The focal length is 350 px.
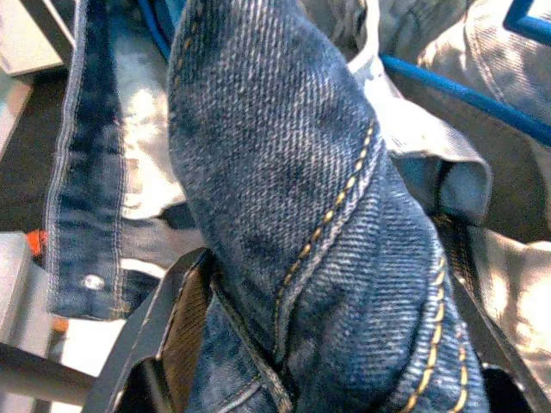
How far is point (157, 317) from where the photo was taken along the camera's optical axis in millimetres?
75

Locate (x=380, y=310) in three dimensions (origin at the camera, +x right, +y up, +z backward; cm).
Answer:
(1.9, -1.9, -6.4)

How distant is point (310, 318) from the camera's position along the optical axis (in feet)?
0.209

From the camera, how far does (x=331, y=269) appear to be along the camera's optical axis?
61mm

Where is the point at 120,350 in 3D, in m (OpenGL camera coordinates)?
(-0.032, -0.030, -0.070)

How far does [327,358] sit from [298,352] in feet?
0.035

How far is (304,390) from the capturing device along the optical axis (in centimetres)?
7.2

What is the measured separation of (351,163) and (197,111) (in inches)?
1.33

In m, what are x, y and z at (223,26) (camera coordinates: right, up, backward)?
(-0.011, 0.034, -0.067)

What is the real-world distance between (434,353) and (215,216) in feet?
0.173

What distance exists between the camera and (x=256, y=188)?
7.1cm

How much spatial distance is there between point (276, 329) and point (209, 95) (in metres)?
0.052

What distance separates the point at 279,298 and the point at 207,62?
48 millimetres

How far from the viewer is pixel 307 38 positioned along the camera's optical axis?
0.225 ft

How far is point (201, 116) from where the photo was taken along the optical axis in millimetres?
74

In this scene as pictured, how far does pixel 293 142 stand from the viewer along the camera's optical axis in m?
0.067

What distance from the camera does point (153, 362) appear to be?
0.067 metres
